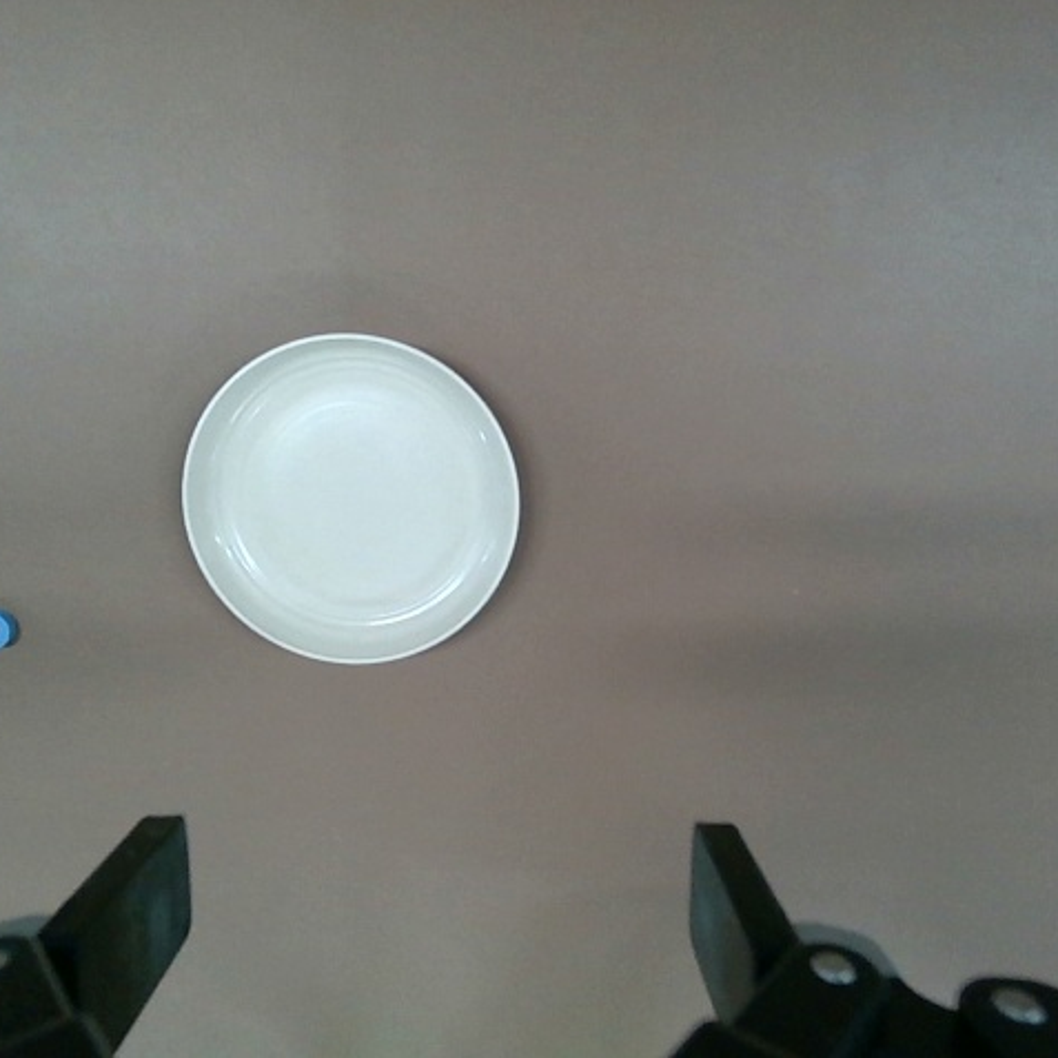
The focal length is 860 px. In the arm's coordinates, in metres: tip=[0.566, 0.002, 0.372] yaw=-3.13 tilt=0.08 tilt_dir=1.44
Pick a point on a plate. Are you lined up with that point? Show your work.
Plate: pixel (349, 471)
Going straight down, the gripper lands at: (488, 509)
Error right in the image ≈ -0.084 m
Error up in the image ≈ 0.022 m
Image right, in the arm's axes = (cos(yaw), sin(yaw)) = (cos(-3.13), sin(-3.13)) = (-1.000, -0.012)
Image up, in the arm's axes = (-sin(yaw), cos(yaw)) = (0.012, -1.000)
Move = error right × image right + error up × image up = -0.084 × (-1.000, -0.012) + 0.022 × (0.012, -1.000) = (0.084, -0.021) m
Goal = tip + move = (0.566, 0.002) + (0.084, -0.021) = (0.650, -0.019) m
Distance to move = √(0.084² + (-0.021)²) = 0.087 m
Lined up (within 0.02 m)? 0.087 ≥ 0.02, so no
